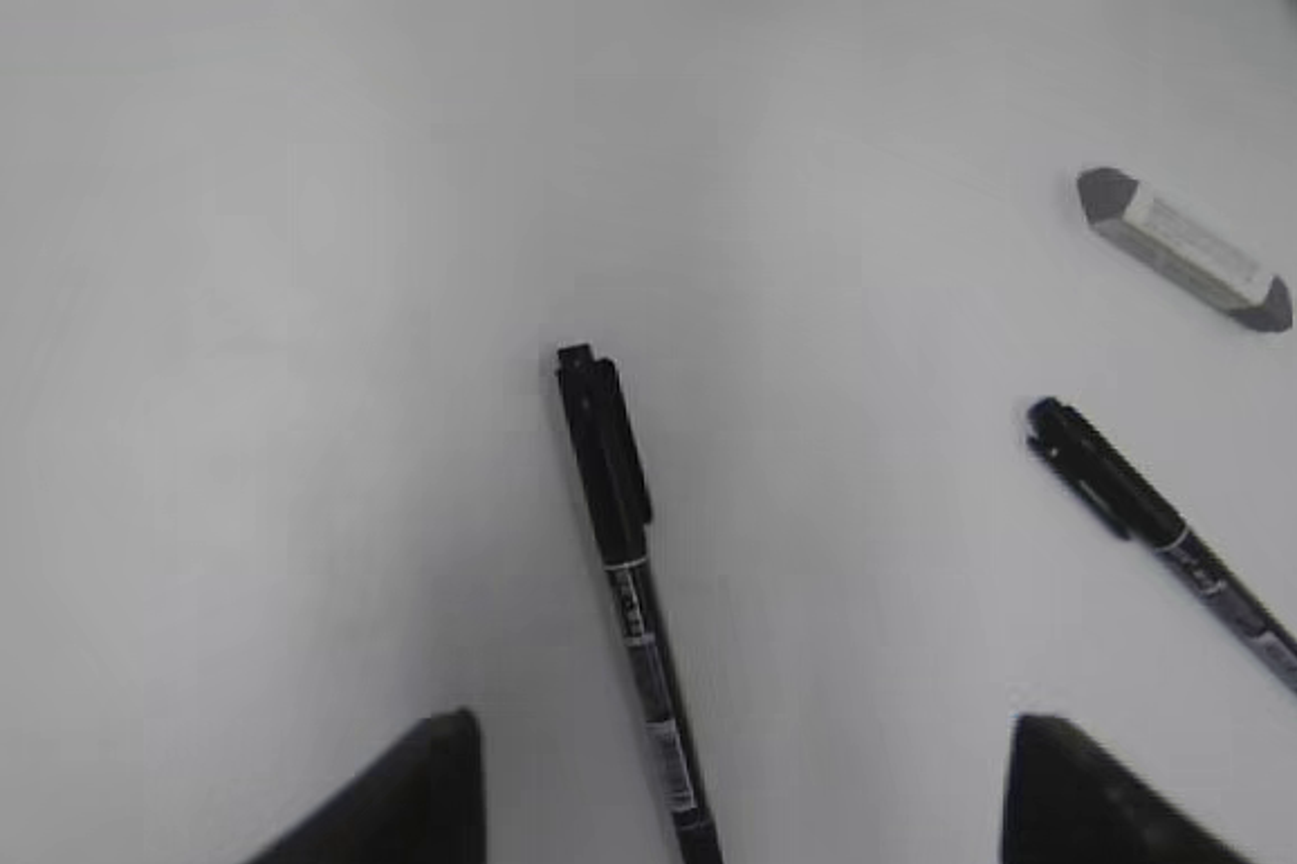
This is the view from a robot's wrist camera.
the eraser at x=1129, y=214 width (real): 0.6 inches.
lens-to-eraser at x=1129, y=214 distance: 10.5 inches.
